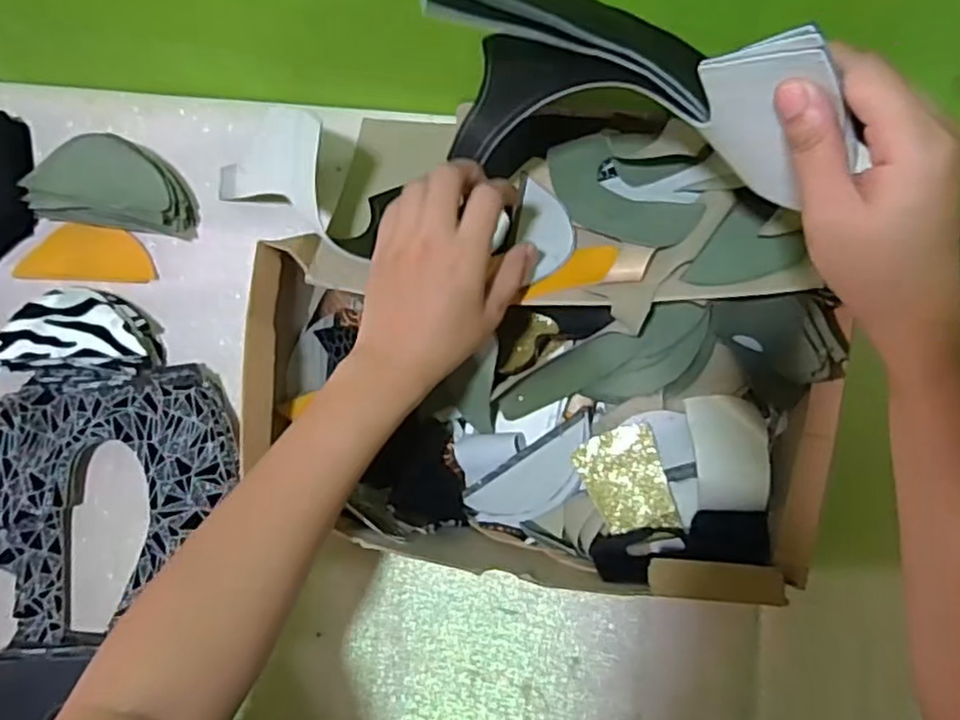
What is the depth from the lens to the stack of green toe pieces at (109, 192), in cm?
53.7
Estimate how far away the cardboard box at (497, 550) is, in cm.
45.5
